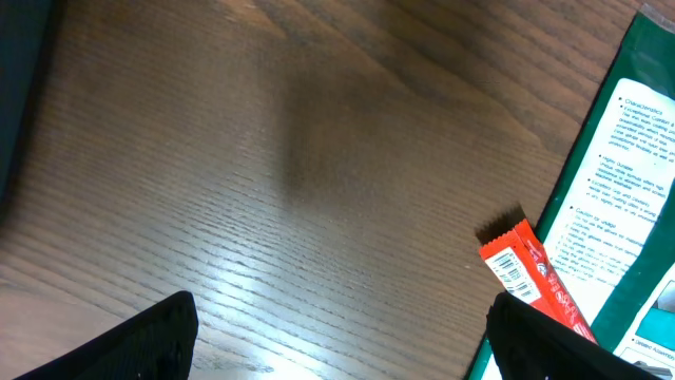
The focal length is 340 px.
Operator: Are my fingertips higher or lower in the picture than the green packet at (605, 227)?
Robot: lower
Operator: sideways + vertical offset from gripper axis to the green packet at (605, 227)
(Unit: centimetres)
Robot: right 15.3 cm, down 3.2 cm
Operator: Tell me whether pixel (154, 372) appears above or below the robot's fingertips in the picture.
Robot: below
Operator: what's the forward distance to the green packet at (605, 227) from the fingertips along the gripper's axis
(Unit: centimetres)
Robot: 9.6 cm
